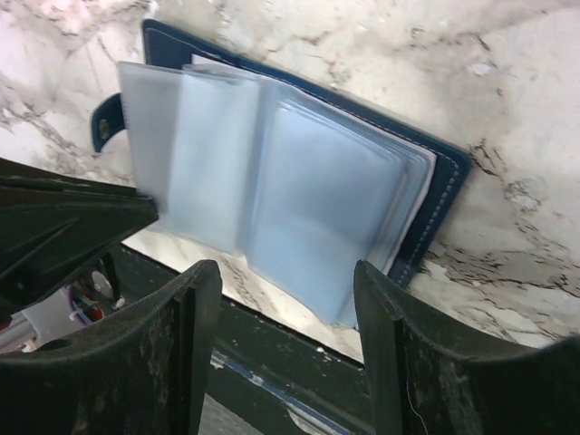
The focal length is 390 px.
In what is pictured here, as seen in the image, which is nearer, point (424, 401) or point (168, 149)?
point (424, 401)

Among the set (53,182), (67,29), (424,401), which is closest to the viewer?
(424,401)

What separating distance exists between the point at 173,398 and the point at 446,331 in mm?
65

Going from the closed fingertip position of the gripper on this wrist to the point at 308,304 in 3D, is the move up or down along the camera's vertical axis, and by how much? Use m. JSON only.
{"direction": "down", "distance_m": 0.023}

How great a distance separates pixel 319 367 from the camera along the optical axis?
23.3 cm

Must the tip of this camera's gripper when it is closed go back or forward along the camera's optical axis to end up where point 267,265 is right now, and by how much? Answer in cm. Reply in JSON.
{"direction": "forward", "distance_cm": 5.0}

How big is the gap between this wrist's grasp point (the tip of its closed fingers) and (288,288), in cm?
5.0

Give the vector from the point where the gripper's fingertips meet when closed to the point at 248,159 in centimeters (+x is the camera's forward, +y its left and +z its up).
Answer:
(2.5, 1.7, 4.5)

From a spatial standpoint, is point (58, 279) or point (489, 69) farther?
point (58, 279)

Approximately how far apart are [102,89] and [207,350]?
0.190 m

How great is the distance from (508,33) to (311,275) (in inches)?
4.74

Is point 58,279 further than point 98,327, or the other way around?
point 58,279

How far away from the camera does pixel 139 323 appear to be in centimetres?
8.7

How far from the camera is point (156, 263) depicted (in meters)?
0.302

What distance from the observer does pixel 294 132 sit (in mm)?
155

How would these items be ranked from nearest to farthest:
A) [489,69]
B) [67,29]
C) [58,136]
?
1. [489,69]
2. [67,29]
3. [58,136]

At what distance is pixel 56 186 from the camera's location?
7.26 inches

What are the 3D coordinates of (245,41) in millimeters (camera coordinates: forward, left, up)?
(165, 19, 74)

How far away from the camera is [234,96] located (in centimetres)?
16.0

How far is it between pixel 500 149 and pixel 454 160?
14 mm

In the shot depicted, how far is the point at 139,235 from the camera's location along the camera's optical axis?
299 millimetres

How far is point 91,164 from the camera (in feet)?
0.971

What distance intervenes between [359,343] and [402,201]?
0.092 metres

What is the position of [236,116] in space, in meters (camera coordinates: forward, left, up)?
(0.165, 0.022, 0.042)

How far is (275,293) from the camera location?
226 millimetres

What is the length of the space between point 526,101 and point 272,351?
0.205m

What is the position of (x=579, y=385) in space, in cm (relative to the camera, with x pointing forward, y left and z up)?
(3.2, -2.5, -1.4)
